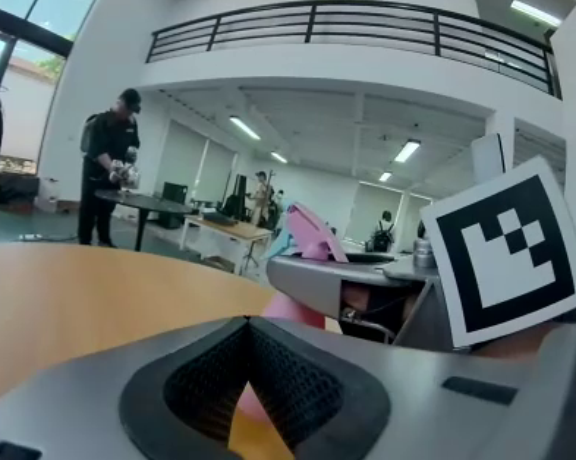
Of the point at <172, 224> and the point at <411, 220>, which lies nearer to the camera? Answer: The point at <172, 224>
What depth does the camera see the point at <403, 73> at? Answer: 1.5m
Does the point at <327, 122> sit beyond the 7m mark from the camera? Answer yes or no. Answer: No
how far behind the point at <106, 242>, depth-wise, is the point at <230, 9>? Answer: 0.5m
Quick one: depth of the point at <134, 229>? Answer: 2.5m
